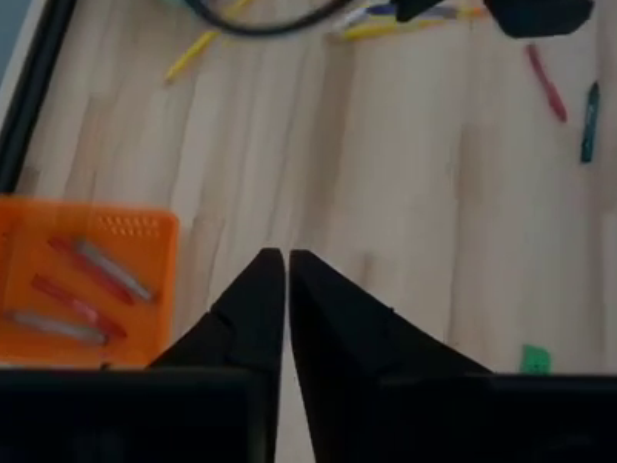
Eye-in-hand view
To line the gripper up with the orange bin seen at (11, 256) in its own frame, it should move 8.1 inches to the left and 5.2 inches down.
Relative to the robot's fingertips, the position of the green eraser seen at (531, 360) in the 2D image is lower.
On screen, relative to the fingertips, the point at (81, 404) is lower.
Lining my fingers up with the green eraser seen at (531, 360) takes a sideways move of 9.0 inches to the right.
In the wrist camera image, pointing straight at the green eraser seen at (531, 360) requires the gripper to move down.
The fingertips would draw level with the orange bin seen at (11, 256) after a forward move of 10.4 inches.
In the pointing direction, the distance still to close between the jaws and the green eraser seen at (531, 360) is 9.8 inches.
